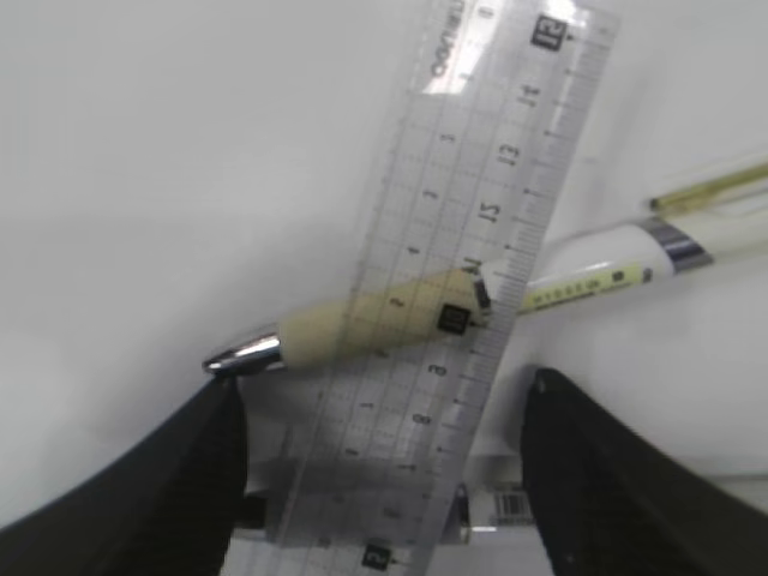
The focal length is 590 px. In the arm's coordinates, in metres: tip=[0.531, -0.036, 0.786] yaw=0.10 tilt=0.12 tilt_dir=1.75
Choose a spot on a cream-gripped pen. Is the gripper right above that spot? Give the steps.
Cream-gripped pen: at (360, 328)
Where the gripper would land: (380, 388)
Offset right in the picture ~ -0.003 m
Offset up in the picture ~ 0.017 m
Picture right, in the arm's axes = (cos(yaw), sin(yaw)) = (cos(0.10), sin(0.10)) = (0.995, 0.100)
Picture up, in the arm's axes = (-sin(yaw), cos(yaw)) = (-0.100, 0.995)
Move = offset right * picture right + offset up * picture up = -0.003 * (0.995, 0.100) + 0.017 * (-0.100, 0.995) = (-0.005, 0.017) m
Target = tip + move = (0.531, -0.036) + (-0.005, 0.017) = (0.526, -0.019) m
Length of the move = sqrt((-0.005)**2 + 0.017**2) = 0.018 m
Lined up (within 0.02 m)? 0.018 < 0.02, so yes
